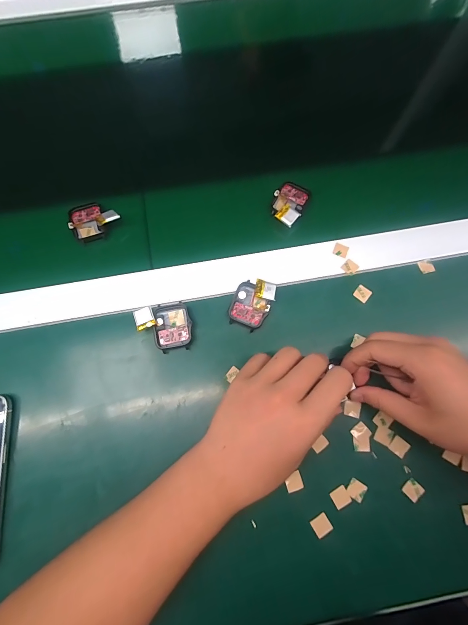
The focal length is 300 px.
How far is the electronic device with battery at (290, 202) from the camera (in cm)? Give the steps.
Edge pixels: (297, 185), (280, 221)
Real span: about 4.5 cm
Apparent span = sqrt((297 - 280)^2 + (221 - 185)^2) = 40 px
Depth = focal length * real span / apparent span = 300 * 4.5 / 40 = 33.8 cm
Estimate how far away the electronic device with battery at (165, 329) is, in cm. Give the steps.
Edge pixels: (136, 326), (192, 326)
Real span: about 5.6 cm
Apparent span = 192 - 136 = 56 px
Depth = focal length * real span / apparent span = 300 * 5.6 / 56 = 30.0 cm
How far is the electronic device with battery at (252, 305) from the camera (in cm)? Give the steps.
Edge pixels: (262, 279), (242, 325)
Real span: about 5.0 cm
Apparent span = sqrt((262 - 242)^2 + (325 - 279)^2) = 50 px
Depth = focal length * real span / apparent span = 300 * 5.0 / 50 = 30.0 cm
